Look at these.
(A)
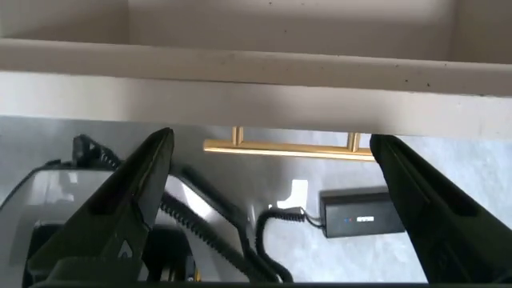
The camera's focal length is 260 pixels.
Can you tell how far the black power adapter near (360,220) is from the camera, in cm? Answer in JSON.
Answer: {"answer_cm": 70.9}
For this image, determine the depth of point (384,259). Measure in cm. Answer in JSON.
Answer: {"answer_cm": 78.5}
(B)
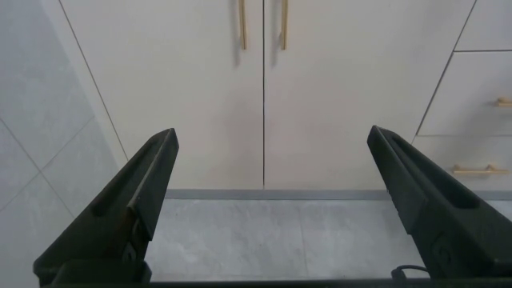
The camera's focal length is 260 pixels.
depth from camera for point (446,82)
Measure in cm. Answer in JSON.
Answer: {"answer_cm": 59.8}
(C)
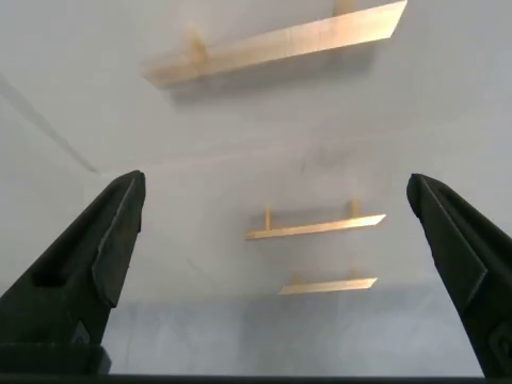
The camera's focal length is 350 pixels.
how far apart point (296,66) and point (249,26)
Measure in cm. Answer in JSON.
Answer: {"answer_cm": 4.2}
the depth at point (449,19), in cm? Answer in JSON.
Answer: {"answer_cm": 20.7}
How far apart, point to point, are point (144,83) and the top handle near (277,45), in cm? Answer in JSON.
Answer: {"answer_cm": 9.6}
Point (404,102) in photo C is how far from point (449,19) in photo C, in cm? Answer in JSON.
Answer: {"answer_cm": 6.5}
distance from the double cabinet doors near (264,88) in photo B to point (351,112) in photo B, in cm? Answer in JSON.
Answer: {"answer_cm": 23.0}
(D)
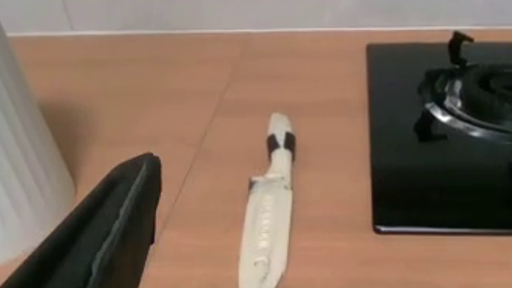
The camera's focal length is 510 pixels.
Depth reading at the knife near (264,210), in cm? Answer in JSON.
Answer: {"answer_cm": 43.5}
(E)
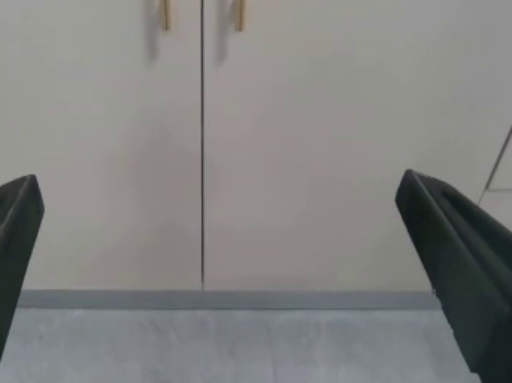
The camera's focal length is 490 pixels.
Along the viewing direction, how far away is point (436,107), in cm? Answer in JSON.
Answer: {"answer_cm": 66.2}
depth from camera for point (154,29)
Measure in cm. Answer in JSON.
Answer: {"answer_cm": 55.6}
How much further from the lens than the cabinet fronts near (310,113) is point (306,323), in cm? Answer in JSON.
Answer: {"answer_cm": 29.6}
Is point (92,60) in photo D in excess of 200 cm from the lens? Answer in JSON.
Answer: {"answer": false}
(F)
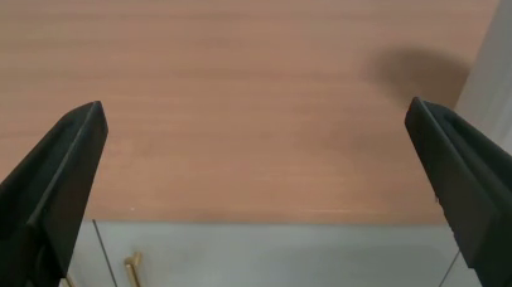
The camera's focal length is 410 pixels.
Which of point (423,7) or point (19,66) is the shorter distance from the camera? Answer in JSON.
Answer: {"answer": "point (19,66)"}
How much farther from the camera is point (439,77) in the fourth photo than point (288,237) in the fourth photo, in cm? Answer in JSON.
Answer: {"answer_cm": 19.0}
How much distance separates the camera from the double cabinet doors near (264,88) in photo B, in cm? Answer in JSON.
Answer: {"answer_cm": 62.0}
